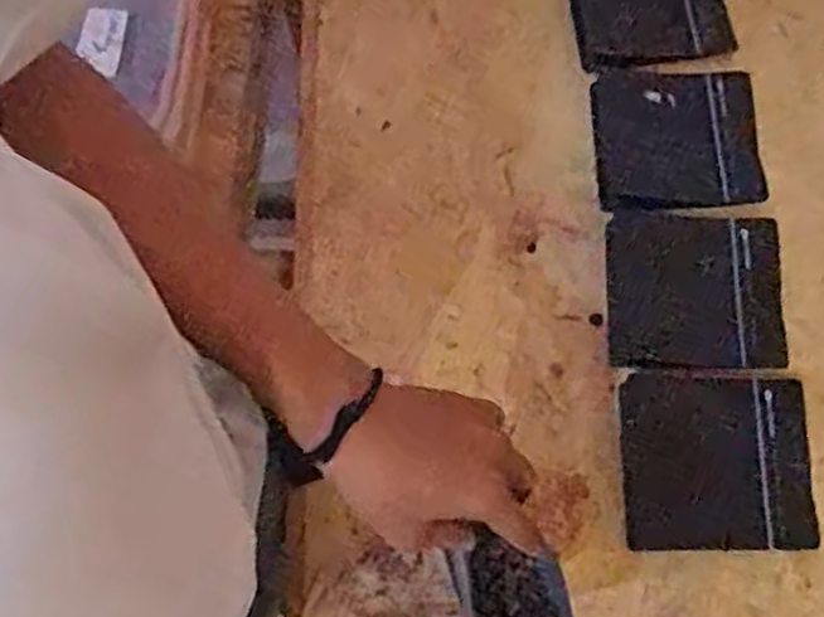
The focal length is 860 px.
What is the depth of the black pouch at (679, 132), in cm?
77.1
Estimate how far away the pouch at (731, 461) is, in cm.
67.3
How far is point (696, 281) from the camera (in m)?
0.717
